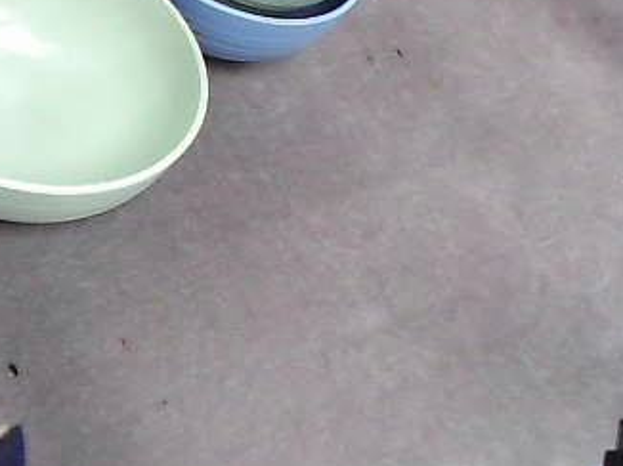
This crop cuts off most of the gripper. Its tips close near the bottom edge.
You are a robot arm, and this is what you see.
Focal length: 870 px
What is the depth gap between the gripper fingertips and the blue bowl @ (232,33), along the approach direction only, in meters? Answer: I'd say 0.302m.
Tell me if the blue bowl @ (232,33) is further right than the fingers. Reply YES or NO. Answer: NO.
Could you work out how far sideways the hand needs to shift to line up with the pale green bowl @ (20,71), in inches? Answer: Maybe 5.2in left.
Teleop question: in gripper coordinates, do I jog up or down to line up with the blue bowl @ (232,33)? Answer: Go up.
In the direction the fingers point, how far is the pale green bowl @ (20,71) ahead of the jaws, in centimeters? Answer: 27.6cm ahead.
